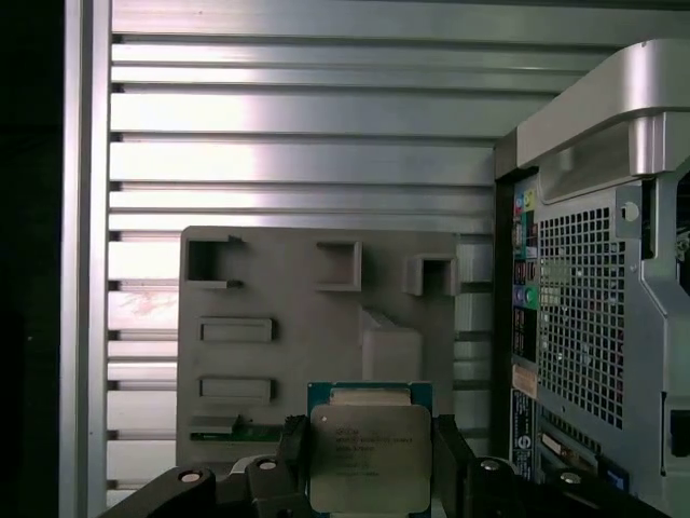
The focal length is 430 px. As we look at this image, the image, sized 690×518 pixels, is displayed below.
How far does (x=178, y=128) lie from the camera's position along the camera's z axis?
0.340 m

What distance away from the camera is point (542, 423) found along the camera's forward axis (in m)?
0.311

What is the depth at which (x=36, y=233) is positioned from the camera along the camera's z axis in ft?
3.794

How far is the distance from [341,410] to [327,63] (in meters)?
0.289

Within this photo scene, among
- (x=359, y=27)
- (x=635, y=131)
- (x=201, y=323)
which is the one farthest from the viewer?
(x=359, y=27)

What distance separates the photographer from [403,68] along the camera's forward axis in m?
0.345

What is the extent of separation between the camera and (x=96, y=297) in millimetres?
338

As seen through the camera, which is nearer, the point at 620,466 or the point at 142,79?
the point at 620,466

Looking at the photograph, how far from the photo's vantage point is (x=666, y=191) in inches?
7.65

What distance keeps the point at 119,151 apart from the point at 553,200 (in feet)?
1.065

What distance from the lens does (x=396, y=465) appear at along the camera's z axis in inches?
5.88

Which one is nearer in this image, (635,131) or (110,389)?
(635,131)

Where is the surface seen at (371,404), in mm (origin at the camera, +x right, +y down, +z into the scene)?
(10, 49, 151)

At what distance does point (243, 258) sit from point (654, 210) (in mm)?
265

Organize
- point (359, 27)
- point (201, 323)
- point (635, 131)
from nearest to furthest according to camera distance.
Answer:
point (635, 131), point (201, 323), point (359, 27)

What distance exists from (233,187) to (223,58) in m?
0.104

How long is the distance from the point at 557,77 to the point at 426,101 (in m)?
0.111

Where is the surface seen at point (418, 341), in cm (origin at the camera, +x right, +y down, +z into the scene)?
(3.5, 3.6, 20.0)

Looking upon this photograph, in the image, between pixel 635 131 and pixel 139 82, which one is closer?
pixel 635 131

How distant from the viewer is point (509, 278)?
0.330 meters

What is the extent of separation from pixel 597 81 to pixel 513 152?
9.5cm

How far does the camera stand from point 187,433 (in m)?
0.308

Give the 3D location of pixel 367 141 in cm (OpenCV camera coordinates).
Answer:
(1.9, -9.9, 34.4)
